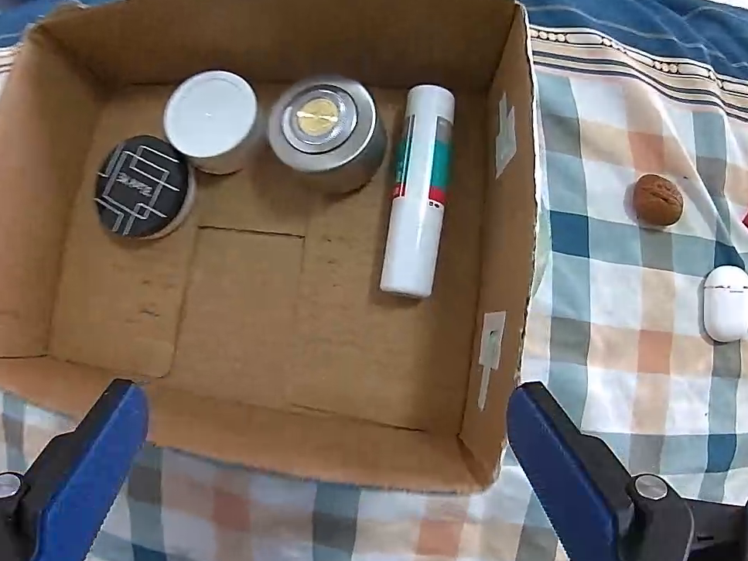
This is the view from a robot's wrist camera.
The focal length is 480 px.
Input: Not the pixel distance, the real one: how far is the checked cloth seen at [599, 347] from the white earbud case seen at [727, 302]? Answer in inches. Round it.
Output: 4 inches
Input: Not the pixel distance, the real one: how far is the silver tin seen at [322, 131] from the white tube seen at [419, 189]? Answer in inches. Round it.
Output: 3 inches
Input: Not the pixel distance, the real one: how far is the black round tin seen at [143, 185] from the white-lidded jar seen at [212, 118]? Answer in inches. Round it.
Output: 3 inches
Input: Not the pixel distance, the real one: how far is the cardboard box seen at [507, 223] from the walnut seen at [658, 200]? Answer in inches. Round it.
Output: 5 inches
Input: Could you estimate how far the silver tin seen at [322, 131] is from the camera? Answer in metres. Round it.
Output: 0.27 metres
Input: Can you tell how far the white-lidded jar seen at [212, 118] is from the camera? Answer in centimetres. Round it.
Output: 30 centimetres
